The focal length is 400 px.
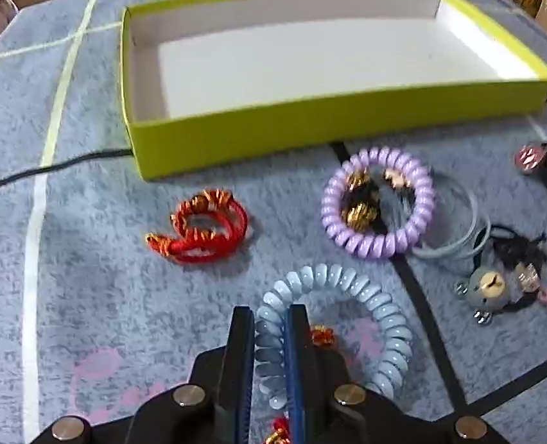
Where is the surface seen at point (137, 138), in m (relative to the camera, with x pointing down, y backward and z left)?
(-0.036, -0.160, 0.059)

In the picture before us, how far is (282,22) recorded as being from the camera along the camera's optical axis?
0.280m

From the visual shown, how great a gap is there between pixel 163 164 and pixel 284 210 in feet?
0.196

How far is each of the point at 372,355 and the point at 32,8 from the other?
0.452 meters

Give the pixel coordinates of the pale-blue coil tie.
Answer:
(337, 325)

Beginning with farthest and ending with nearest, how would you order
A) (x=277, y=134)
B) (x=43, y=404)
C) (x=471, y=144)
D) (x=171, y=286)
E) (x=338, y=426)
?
(x=471, y=144), (x=277, y=134), (x=171, y=286), (x=43, y=404), (x=338, y=426)

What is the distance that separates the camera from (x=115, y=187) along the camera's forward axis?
0.584 feet

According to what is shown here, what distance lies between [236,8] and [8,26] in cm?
24.7

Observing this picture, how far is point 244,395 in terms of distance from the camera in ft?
0.262

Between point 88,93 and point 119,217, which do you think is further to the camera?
point 88,93

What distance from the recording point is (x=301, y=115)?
17.7cm

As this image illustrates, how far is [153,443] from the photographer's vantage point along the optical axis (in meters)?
0.060

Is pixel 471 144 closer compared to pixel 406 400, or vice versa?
pixel 406 400

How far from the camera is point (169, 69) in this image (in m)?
0.240

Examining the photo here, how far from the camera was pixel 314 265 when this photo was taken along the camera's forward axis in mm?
160

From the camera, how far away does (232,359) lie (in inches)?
3.56

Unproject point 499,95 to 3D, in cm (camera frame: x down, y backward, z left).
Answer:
(-7.7, -20.5, -13.8)

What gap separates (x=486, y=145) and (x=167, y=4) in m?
0.235
